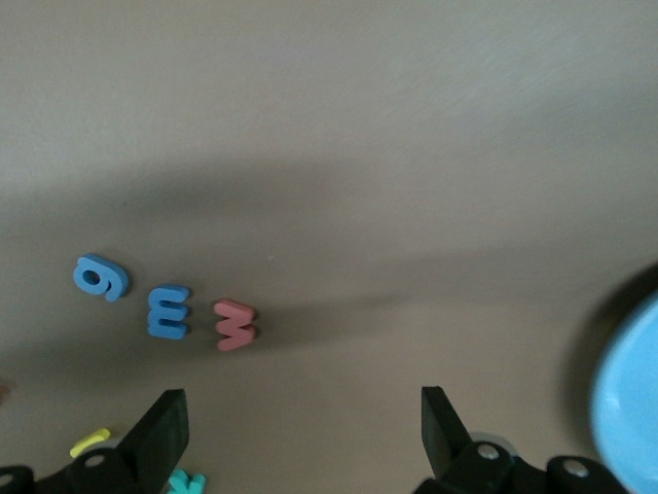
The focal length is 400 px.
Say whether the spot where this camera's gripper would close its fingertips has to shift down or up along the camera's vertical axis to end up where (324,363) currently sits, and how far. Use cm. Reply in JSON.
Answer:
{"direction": "down", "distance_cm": 2.3}

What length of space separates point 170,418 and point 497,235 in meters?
0.21

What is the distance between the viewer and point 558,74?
0.23 metres

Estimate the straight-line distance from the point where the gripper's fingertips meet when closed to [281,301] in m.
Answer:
0.11

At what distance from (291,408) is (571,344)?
0.20 m

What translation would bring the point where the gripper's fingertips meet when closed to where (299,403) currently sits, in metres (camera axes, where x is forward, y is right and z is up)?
(0.131, -0.013, -0.055)

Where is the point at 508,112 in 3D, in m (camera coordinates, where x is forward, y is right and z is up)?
(0.235, 0.105, 0.081)

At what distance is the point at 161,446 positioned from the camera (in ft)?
0.41

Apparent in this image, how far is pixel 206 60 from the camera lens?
232mm

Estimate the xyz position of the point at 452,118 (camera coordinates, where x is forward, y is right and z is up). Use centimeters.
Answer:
(23.7, 7.3, 7.8)

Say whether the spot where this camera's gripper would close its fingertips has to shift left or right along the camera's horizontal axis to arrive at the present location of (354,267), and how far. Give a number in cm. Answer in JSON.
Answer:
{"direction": "right", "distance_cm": 2.6}

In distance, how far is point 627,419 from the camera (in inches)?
10.99

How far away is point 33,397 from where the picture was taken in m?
0.30

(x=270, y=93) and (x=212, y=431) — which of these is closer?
(x=270, y=93)

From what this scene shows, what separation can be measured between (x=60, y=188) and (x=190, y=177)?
0.286ft

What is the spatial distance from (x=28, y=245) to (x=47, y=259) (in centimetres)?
1.5

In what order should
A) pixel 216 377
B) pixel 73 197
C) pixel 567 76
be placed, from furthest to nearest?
1. pixel 216 377
2. pixel 73 197
3. pixel 567 76

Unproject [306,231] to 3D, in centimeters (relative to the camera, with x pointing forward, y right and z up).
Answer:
(25.9, -1.6, 1.1)

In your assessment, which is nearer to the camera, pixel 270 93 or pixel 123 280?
pixel 270 93

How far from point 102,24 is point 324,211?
168mm

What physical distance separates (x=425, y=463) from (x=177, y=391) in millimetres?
237

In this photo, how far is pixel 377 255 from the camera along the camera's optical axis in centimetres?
26.2

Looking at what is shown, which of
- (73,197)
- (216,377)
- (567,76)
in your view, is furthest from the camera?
(216,377)

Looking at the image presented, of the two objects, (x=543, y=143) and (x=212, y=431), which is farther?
(x=212, y=431)

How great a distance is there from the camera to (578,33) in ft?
0.73

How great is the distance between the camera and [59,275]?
0.892 feet

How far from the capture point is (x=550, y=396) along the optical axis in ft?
0.94
